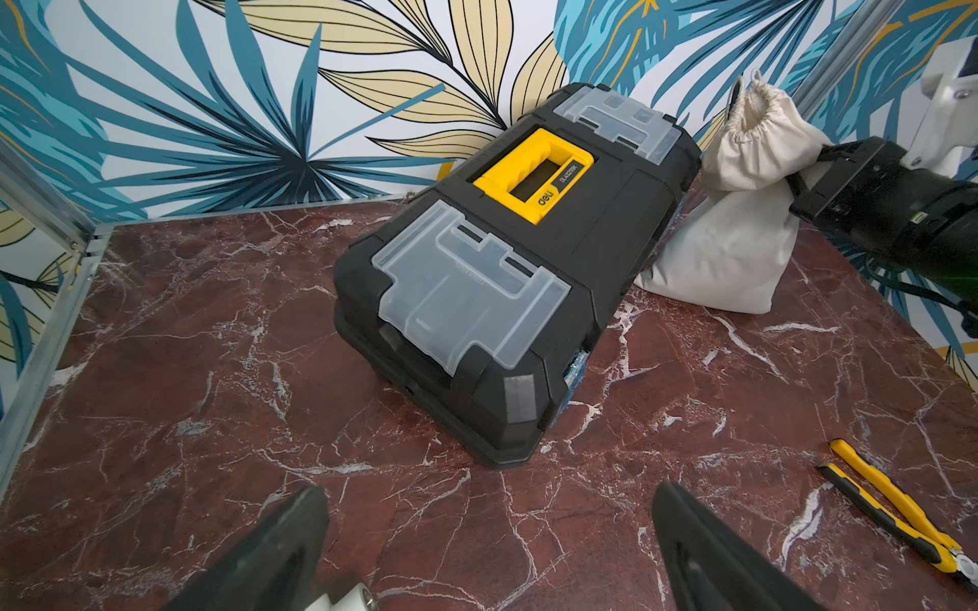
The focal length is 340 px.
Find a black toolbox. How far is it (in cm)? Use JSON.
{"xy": [503, 296], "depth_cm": 24.4}
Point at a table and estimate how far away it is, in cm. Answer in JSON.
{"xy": [212, 370], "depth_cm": 37.9}
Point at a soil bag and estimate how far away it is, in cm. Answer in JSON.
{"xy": [740, 238], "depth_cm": 38.7}
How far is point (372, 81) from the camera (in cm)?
44.2
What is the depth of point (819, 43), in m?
0.579
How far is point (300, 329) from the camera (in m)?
0.414
